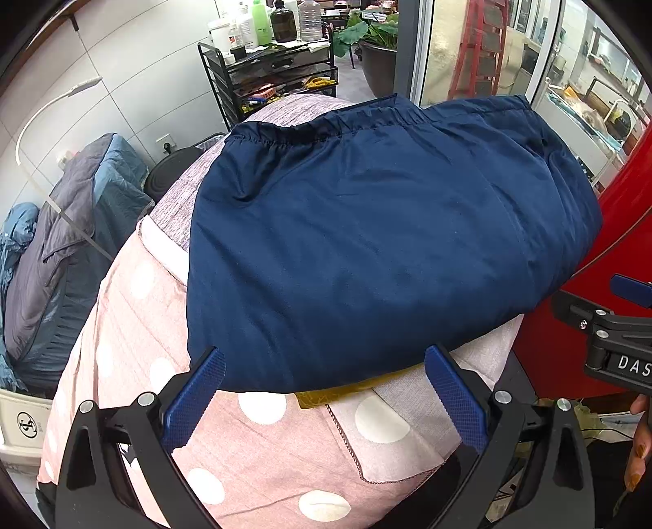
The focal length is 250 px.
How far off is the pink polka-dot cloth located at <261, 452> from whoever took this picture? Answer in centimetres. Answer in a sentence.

The pink polka-dot cloth located at <261, 452> lies at roughly 27.3cm from the camera.

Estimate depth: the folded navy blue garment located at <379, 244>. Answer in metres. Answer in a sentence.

The camera sees the folded navy blue garment located at <379, 244> at a depth of 0.192m.

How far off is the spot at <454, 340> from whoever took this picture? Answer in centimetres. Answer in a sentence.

The spot at <454, 340> sits 19.0cm from the camera.

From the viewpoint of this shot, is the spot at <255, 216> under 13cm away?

no

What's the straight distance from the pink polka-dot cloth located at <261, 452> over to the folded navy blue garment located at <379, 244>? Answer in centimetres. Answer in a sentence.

Measured in 3D, the distance from the pink polka-dot cloth located at <261, 452> to the folded navy blue garment located at <379, 244> is 30.8cm.

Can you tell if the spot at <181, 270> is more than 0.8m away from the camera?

no

